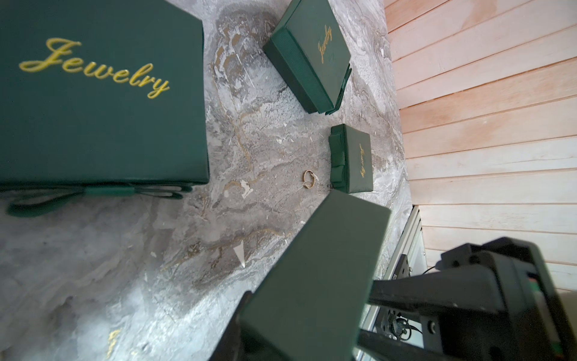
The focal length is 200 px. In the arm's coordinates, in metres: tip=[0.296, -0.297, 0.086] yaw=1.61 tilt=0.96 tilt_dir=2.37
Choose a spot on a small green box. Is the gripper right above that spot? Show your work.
Small green box: at (305, 48)
Where the gripper would land: (283, 299)
Offset right in the image ≈ 0.057 m
Offset up in the image ≈ 0.171 m
Image right, in the arm's axes = (cos(yaw), sin(yaw)) = (cos(1.61), sin(1.61)) = (-0.039, 0.999)
Image up, in the arm's axes = (-sin(yaw), cos(yaw)) = (-0.999, -0.039)
Move = offset right · image right + offset up · image up = 0.057 · (-0.039, 0.999) + 0.171 · (-0.999, -0.039) = (-0.173, 0.050) m
New position = tip + move = (0.296, -0.297) + (-0.173, 0.050) = (0.123, -0.247) m
Length of the move = √((-0.173)² + 0.050²) = 0.180 m
Lined up (within 0.02 m)? 0.180 ≥ 0.02, so no
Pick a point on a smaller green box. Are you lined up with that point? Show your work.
Smaller green box: at (349, 142)
Where the gripper would land: (283, 299)
Offset right in the image ≈ 0.168 m
Offset up in the image ≈ 0.122 m
Image right, in the arm's axes = (cos(yaw), sin(yaw)) = (cos(1.61), sin(1.61)) = (-0.039, 0.999)
Image up, in the arm's axes = (-sin(yaw), cos(yaw)) = (-0.999, -0.039)
Move = offset right · image right + offset up · image up = 0.168 · (-0.039, 0.999) + 0.122 · (-0.999, -0.039) = (-0.128, 0.163) m
New position = tip + move = (0.296, -0.297) + (-0.128, 0.163) = (0.168, -0.134) m
Length of the move = √((-0.128)² + 0.163²) = 0.207 m
Lined up (within 0.02 m)? 0.207 ≥ 0.02, so no
